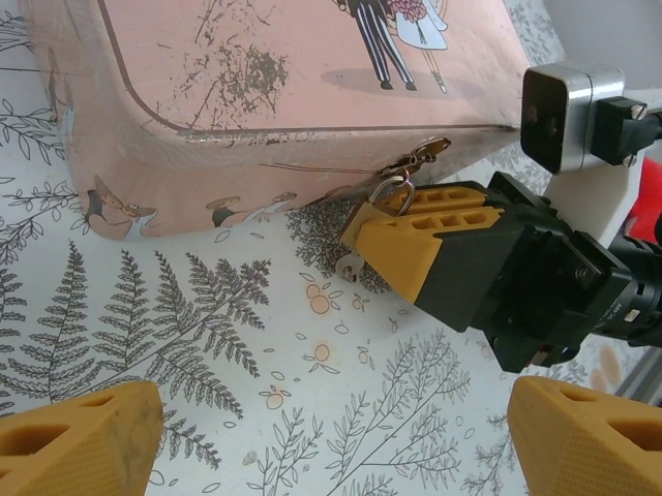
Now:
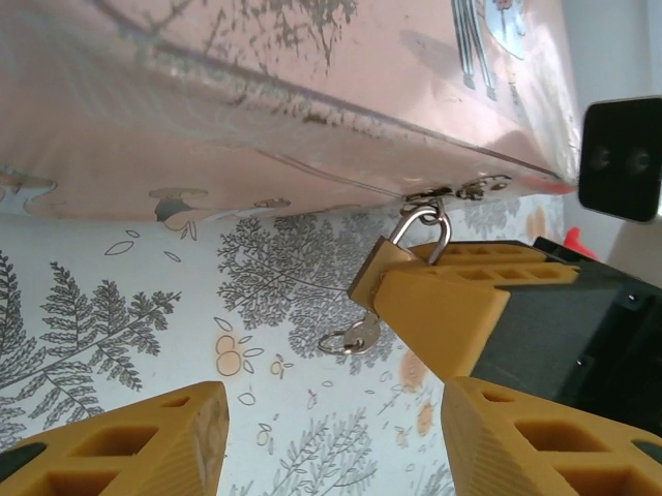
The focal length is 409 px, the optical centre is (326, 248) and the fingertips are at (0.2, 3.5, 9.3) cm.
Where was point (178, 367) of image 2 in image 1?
[284, 311]
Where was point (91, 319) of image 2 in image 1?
[219, 286]
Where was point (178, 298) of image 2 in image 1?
[270, 263]
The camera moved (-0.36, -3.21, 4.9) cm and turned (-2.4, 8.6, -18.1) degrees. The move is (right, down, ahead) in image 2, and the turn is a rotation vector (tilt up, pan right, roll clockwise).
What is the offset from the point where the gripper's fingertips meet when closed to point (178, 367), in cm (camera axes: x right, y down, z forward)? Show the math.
Same point in image 1: (284, 311)
Lens distortion: small
Without the rotation = (284, 311) rotated by (2.4, -8.6, 18.1) degrees = (206, 269)
Shift in y = 269 - 367 = -98 px
Pixels from centre = 269 - 248 = 21 px
Depth = (focal length · move down - pixels from centre · move ahead) / shift = (409 · (-3.21) - 21 · 4.9) / (-98) = (-1312.89 - 102.9) / (-98) = -1415.79 / (-98) = 14.4 cm
Right of the camera = (x - centre x) · depth / focal length = (178 - 326) · 14.4 / 409 = -5.2 cm
Down from the camera = (y - centre y) · depth / focal length = (367 - 248) · 14.4 / 409 = 4.2 cm
Offset = (right, down, depth) - fingertips = (-5.2, 4.2, 14.4) - (0.2, 3.5, 9.3) = (-5.4, 0.7, 5.1) cm
Between the fingers? no
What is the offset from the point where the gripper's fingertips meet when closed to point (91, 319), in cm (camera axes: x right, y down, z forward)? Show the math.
Same point in image 1: (219, 286)
Lens distortion: small
Without the rotation = (219, 286) rotated by (2.4, -8.6, 18.1) degrees = (147, 224)
Shift in y = 224 - 319 = -95 px
Pixels from centre = 224 - 248 = -24 px
Depth = (focal length · move down - pixels from centre · move ahead) / shift = (409 · (-3.21) - (-24) · 4.9) / (-95) = (-1312.89 - (-117.6)) / (-95) = -1195.29 / (-95) = 12.6 cm
Right of the camera = (x - centre x) · depth / focal length = (91 - 326) · 12.6 / 409 = -7.2 cm
Down from the camera = (y - centre y) · depth / focal length = (319 - 248) · 12.6 / 409 = 2.2 cm
Offset = (right, down, depth) - fingertips = (-7.2, 2.2, 12.6) - (0.2, 3.5, 9.3) = (-7.4, -1.3, 3.3) cm
Between the fingers? no
